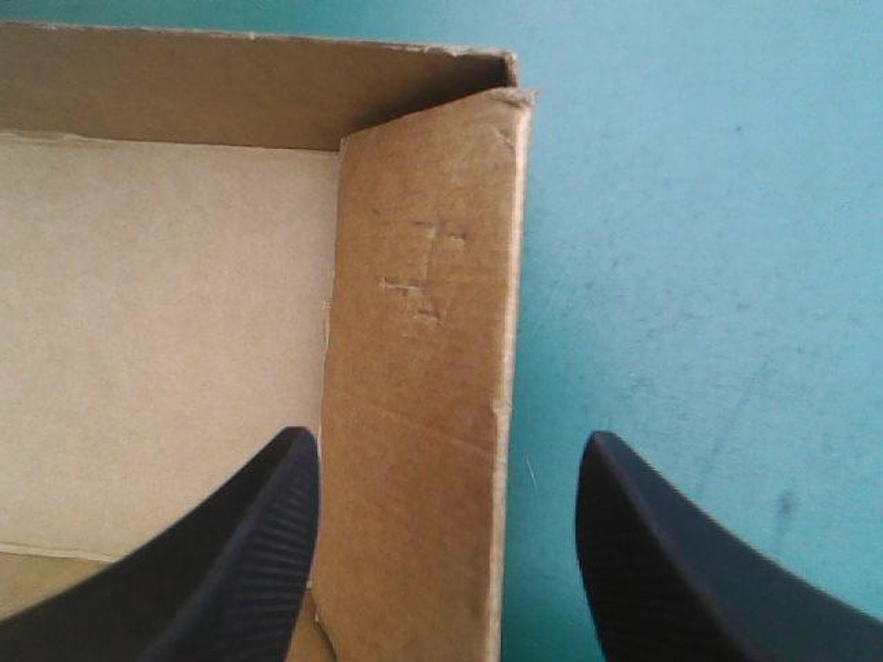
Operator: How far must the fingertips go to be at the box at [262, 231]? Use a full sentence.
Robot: The Euclidean distance from the gripper fingertips to the box at [262, 231] is 17.0 cm.
